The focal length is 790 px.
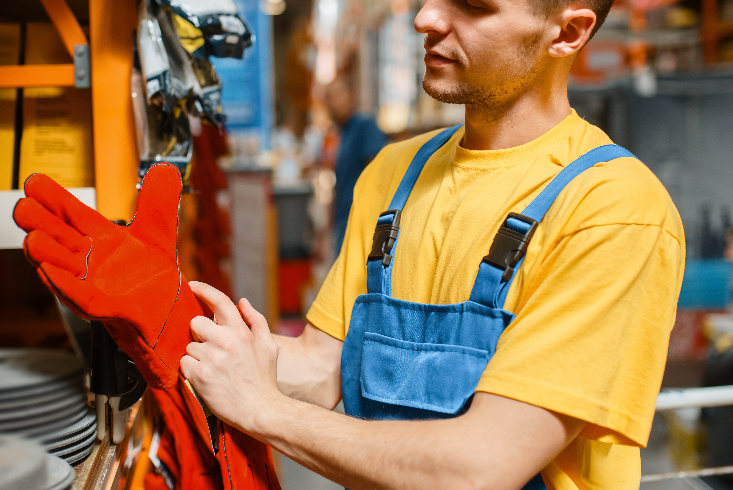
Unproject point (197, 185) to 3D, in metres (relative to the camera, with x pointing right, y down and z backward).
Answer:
(-0.66, -0.23, -3.02)

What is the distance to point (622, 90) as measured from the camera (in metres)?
4.86

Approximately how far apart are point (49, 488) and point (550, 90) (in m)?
1.01

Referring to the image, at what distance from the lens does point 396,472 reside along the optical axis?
1.13m

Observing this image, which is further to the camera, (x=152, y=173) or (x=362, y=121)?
(x=362, y=121)

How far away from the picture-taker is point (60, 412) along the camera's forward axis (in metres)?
1.31

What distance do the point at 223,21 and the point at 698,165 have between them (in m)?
4.27

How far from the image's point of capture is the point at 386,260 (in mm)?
1421

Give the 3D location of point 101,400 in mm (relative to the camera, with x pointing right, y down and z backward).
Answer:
(-484, 283, -1438)

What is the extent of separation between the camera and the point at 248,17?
17.3ft

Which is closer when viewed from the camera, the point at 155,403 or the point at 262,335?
the point at 262,335

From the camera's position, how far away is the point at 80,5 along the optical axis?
7.56ft

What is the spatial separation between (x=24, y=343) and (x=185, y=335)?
133cm

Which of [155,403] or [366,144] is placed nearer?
[155,403]

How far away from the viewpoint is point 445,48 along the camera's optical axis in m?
1.33

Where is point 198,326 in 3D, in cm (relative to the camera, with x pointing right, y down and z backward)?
(-27, 13, -126)

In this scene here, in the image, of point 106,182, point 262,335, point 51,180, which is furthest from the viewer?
point 106,182

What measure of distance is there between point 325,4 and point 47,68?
1370 cm

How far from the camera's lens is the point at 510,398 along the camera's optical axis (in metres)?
1.12

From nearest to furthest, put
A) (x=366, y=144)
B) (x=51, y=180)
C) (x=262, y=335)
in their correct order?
(x=51, y=180)
(x=262, y=335)
(x=366, y=144)

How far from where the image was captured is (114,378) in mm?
1311

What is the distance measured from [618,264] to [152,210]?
0.73 metres

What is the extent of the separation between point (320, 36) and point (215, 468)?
14.3m
